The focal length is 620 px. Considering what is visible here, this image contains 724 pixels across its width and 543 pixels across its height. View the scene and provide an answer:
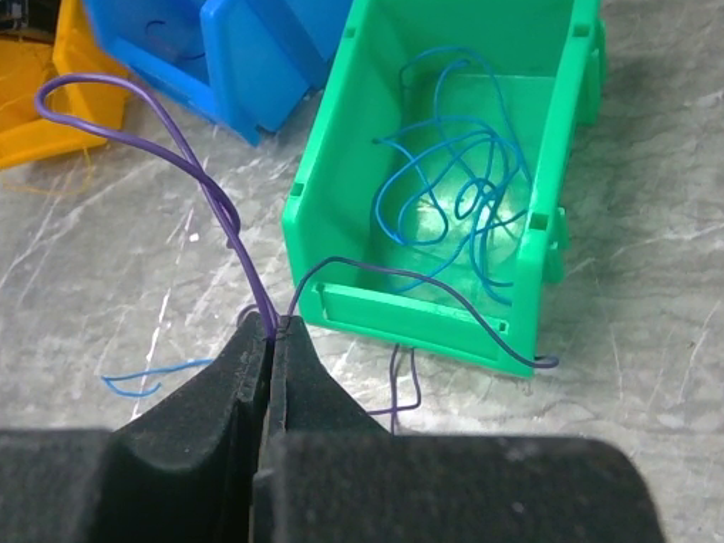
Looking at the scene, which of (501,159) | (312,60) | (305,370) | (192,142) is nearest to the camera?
(305,370)

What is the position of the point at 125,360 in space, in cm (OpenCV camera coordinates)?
(-15.9, 6.0, 40.2)

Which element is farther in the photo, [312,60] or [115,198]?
[115,198]

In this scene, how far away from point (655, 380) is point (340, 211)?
0.551 feet

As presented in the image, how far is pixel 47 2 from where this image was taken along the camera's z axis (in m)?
0.439

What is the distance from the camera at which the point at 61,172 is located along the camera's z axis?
0.479 metres

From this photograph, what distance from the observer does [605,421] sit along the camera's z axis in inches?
11.73

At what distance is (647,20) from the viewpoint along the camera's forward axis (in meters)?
0.347

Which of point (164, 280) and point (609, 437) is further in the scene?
point (164, 280)

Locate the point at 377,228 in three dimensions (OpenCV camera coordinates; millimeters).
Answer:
(8, -25, 361)

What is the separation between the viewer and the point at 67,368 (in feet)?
1.368

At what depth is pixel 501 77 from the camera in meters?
0.361

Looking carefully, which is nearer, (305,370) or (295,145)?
(305,370)

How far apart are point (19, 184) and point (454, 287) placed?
0.383 meters

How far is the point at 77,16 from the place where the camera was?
1.367ft

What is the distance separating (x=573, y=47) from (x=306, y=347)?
213mm

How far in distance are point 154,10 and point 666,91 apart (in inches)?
13.30

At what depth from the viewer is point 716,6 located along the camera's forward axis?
0.337 meters

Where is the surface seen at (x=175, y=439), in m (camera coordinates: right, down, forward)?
(-0.022, 0.020, 0.072)

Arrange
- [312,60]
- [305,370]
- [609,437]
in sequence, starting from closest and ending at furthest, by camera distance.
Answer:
[305,370]
[609,437]
[312,60]

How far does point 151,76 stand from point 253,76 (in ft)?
0.304

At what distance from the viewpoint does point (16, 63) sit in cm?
48.7

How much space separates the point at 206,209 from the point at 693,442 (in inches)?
12.00
